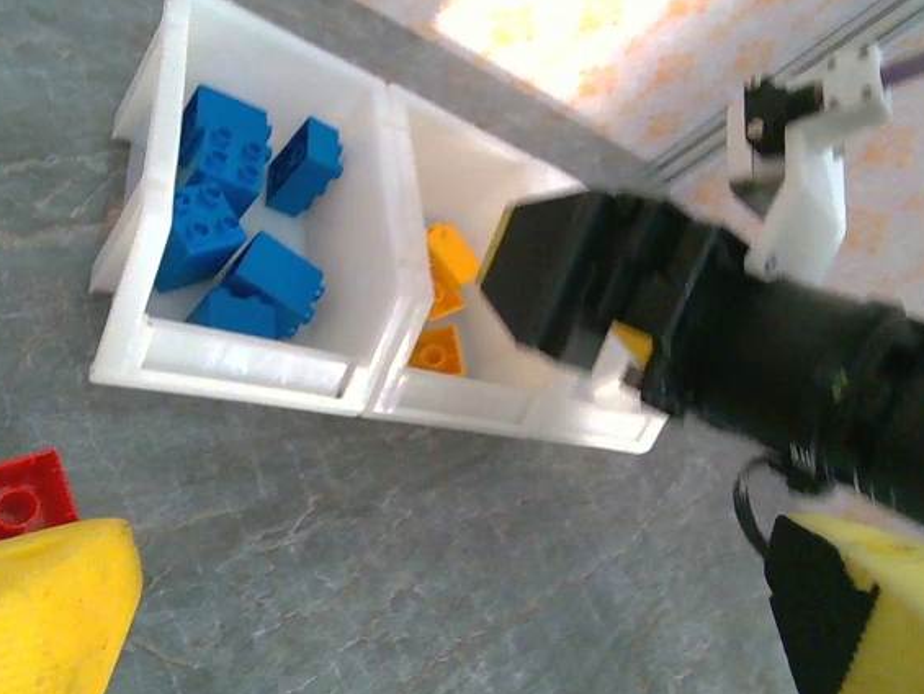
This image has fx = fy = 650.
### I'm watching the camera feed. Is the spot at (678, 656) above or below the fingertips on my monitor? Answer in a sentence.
In the image, the spot at (678, 656) is below the fingertips.

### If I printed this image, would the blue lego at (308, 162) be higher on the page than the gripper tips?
Yes.

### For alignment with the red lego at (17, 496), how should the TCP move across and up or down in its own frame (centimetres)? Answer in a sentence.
Shift 14.4 cm left and 7.6 cm down.

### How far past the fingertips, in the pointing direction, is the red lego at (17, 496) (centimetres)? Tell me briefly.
Around 9.3 cm forward.

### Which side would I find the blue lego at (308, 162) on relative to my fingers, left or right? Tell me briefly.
Left, that's it.

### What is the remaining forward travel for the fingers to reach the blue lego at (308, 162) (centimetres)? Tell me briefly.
About 26.8 cm along the axis.

